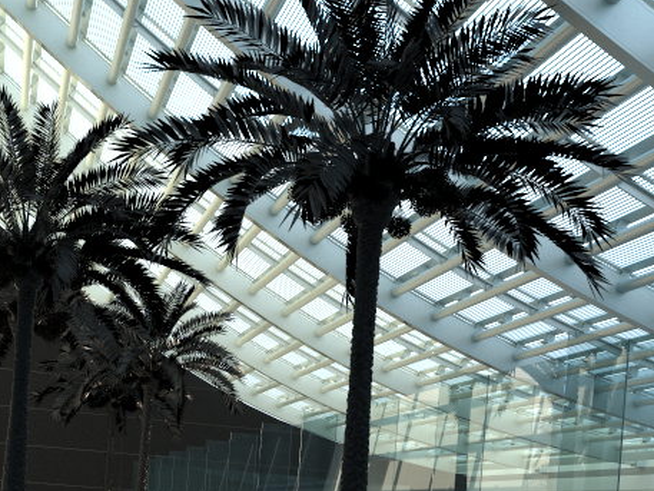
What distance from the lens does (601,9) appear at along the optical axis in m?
13.5

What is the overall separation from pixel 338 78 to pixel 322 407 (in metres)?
28.9

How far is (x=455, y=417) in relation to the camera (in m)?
12.3

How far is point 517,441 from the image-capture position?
11.5 meters

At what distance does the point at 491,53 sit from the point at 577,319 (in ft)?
36.2

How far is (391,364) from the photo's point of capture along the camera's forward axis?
3058 cm

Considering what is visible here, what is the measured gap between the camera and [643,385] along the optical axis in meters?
9.42

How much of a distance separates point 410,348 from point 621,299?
9253mm

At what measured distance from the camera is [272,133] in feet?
42.4

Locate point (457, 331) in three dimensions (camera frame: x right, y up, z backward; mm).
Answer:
(2631, -1715, -25479)

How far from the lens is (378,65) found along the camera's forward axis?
38.6 ft

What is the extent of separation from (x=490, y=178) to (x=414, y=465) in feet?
12.3

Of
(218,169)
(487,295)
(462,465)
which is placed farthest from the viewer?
(487,295)

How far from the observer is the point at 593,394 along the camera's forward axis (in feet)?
31.5

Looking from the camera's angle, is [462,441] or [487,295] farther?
[487,295]

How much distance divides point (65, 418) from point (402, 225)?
28.8m

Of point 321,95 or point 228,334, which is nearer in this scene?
point 321,95

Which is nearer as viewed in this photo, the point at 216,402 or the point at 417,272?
the point at 417,272

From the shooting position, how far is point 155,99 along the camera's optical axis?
2369 centimetres

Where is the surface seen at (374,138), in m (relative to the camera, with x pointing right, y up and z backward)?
(0.42, 0.93, -11.75)

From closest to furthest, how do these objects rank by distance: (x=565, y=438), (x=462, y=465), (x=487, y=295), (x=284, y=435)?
(x=565, y=438) < (x=462, y=465) < (x=284, y=435) < (x=487, y=295)

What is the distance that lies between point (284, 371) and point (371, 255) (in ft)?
79.6

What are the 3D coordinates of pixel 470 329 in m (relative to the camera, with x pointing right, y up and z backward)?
(2.90, -1.69, -25.55)
